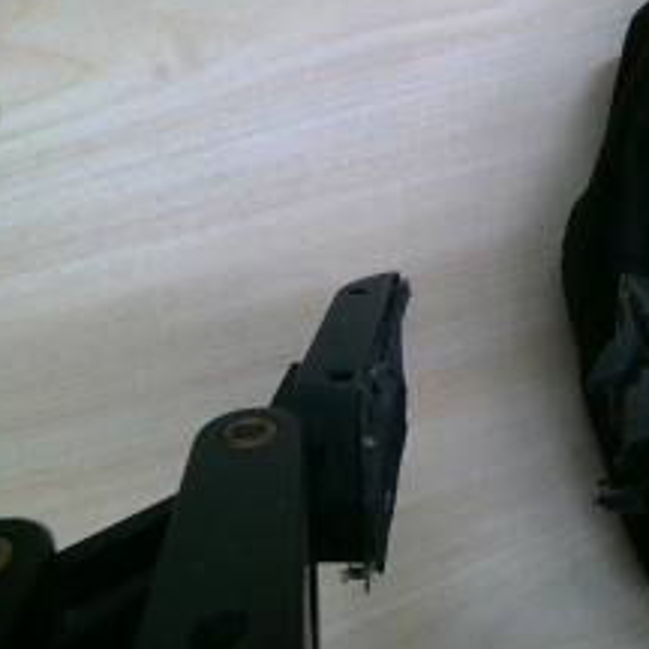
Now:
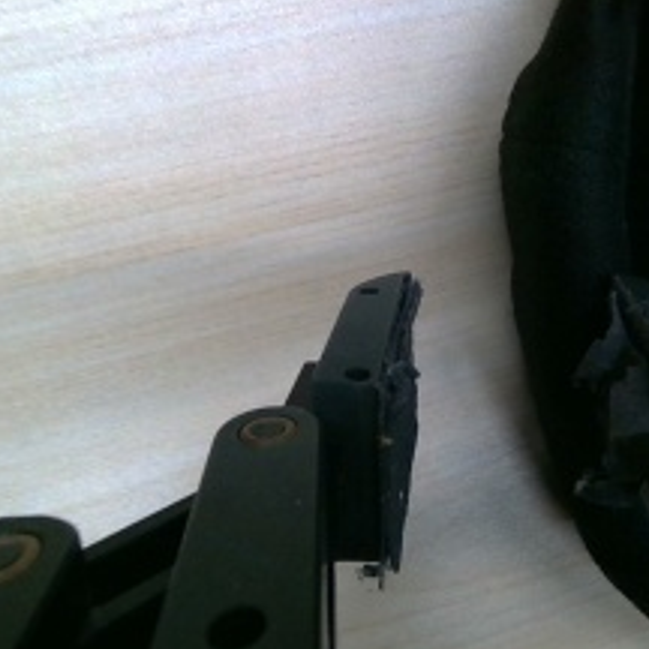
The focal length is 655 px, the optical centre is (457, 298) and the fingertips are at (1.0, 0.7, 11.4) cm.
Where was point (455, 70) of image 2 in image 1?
[520, 207]
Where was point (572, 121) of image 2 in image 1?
[617, 241]
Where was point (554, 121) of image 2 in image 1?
[603, 241]
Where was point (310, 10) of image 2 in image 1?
[406, 170]
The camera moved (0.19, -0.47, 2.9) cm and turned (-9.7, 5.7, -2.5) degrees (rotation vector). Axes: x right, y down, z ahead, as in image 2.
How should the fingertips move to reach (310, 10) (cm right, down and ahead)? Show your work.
Match in image 1: (406, 170)
Lens distortion: small
Without the rotation = (406, 170) rotated by (9.7, -5.7, 2.5) degrees = (344, 43)
Disparity in x = 344 - 310 = 34 px
Pixels from centre = 344 - 457 = -113 px
Depth = (focal length × move right - pixels from centre × move ahead) / disparity = (655 × 0.19 - (-113) × 2.9) / 34 = (124.45 - (-327.7)) / 34 = 452.15 / 34 = 13.3 cm
Right of the camera = (x - centre x) × depth / focal length = (310 - 457) × 13.3 / 655 = -3.0 cm
Down from the camera = (y - centre y) × depth / focal length = (10 - 298) × 13.3 / 655 = -5.8 cm
From the fingertips = (right, down, depth) - fingertips = (-3.0, -5.8, 13.3) - (1.0, 0.7, 11.4) = (-4.0, -6.5, 1.9) cm
Between the fingers? no
